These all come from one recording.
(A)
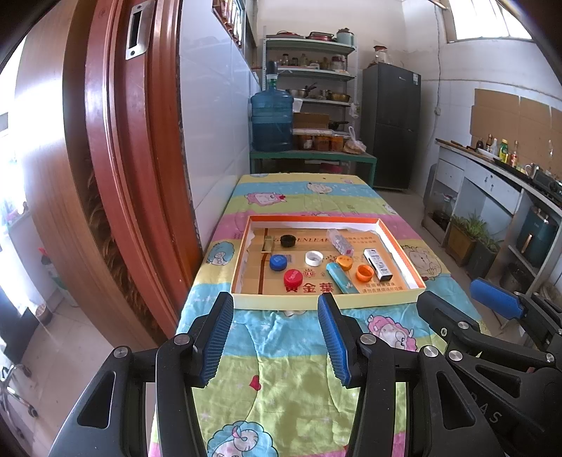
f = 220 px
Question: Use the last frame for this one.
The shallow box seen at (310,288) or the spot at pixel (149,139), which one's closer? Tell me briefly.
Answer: It's the spot at pixel (149,139).

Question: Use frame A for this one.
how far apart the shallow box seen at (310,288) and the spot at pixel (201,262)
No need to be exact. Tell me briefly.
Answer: It comes to 23 centimetres.

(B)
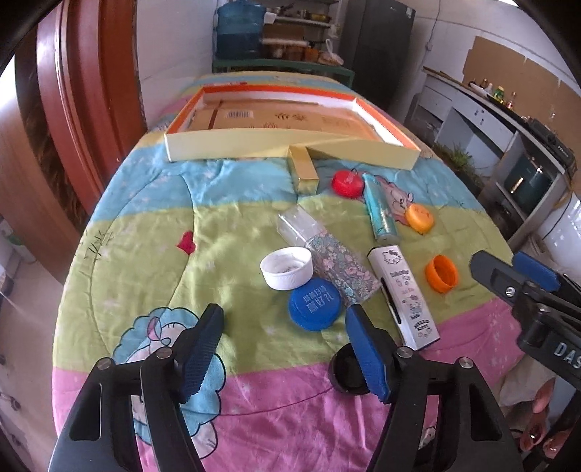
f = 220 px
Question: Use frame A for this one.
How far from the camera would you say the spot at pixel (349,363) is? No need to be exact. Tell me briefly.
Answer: The spot at pixel (349,363) sits about 6 centimetres away.

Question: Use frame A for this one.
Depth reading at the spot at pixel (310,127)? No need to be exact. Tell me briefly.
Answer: Estimated at 128 centimetres.

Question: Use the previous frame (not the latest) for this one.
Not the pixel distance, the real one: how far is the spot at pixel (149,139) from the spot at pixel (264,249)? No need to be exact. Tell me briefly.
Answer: Roughly 28 centimetres.

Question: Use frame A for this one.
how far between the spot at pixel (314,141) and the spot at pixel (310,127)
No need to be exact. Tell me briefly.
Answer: roughly 11 centimetres

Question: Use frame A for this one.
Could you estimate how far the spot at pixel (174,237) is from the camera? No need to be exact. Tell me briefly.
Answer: Looks like 33 centimetres.

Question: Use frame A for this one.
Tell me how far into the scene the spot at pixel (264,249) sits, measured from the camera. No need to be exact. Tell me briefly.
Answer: Roughly 41 centimetres.

